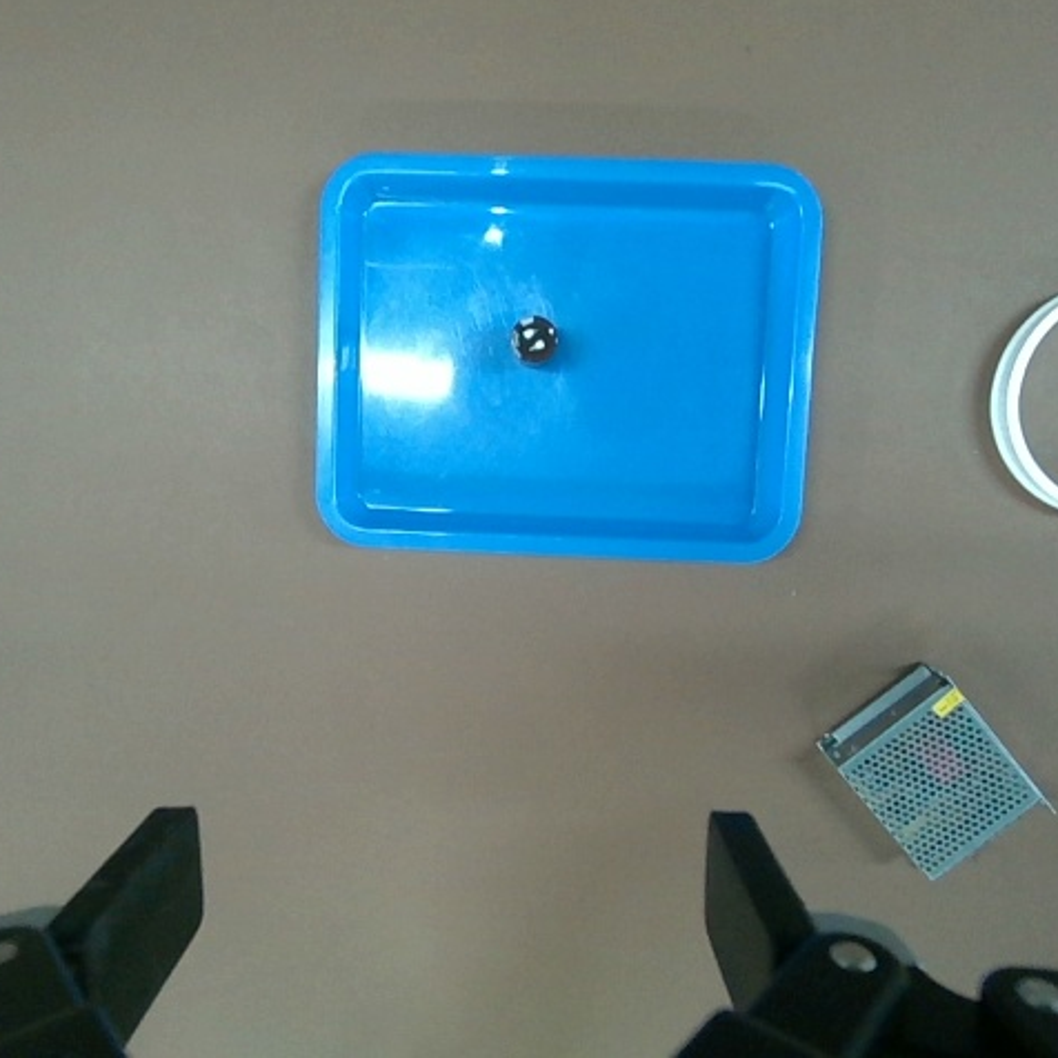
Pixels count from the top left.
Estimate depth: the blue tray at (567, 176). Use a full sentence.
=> Seen from the camera, the blue tray at (567, 176) lies at a depth of 57.1cm.
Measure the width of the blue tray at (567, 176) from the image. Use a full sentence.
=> Width-wise, the blue tray at (567, 176) comes in at 33.7cm.
